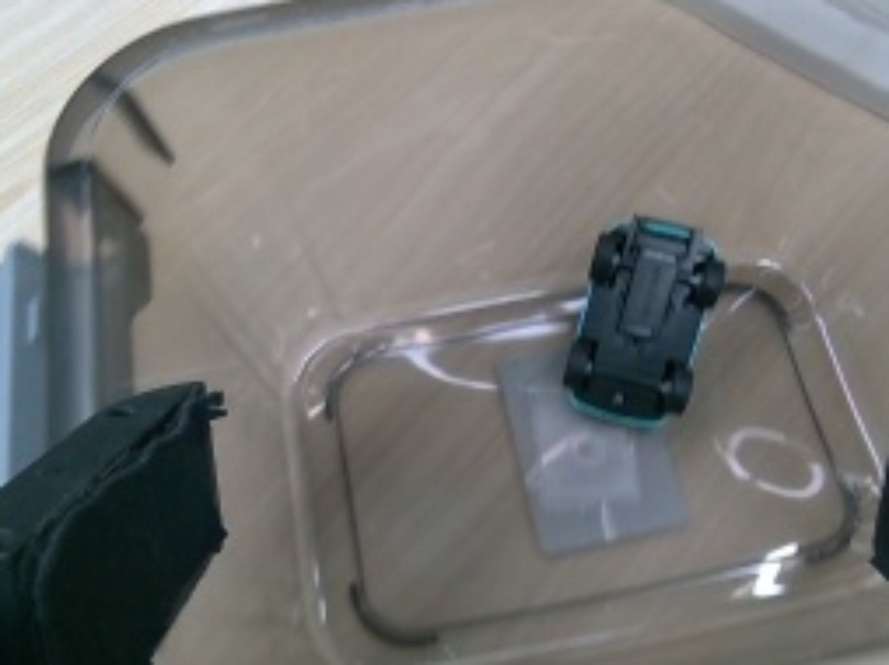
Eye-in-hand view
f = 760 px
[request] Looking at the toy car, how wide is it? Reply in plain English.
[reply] About 38 millimeters.
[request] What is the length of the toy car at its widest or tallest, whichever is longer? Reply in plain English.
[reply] Around 67 millimeters long.
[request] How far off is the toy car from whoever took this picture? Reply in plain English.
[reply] The depth is 247 millimeters.
